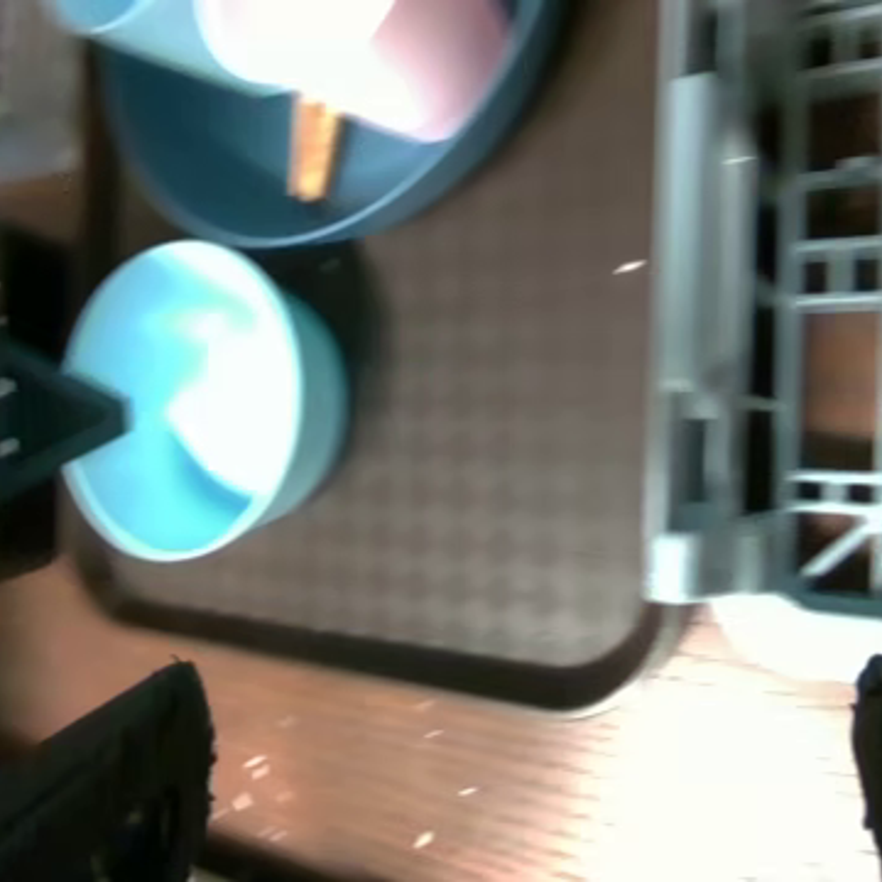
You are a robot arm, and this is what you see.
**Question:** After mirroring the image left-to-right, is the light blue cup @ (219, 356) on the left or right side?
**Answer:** Right.

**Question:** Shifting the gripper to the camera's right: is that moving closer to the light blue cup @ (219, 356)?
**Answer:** No.

